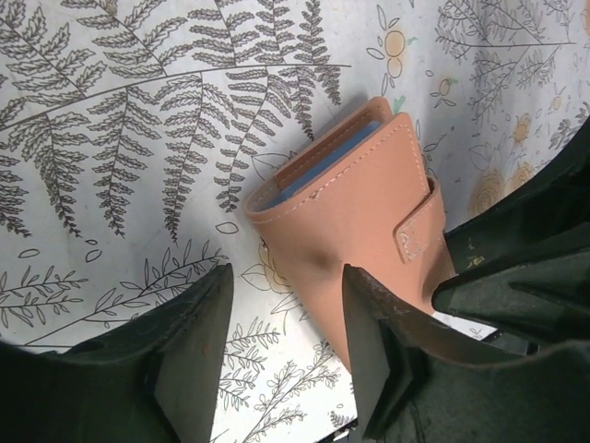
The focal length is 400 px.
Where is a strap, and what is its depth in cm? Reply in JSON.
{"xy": [418, 230], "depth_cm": 17.4}
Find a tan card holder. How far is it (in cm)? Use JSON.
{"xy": [362, 219], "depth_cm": 15.5}
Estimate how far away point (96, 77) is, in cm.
11.2
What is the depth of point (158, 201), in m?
0.131
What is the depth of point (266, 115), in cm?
14.6
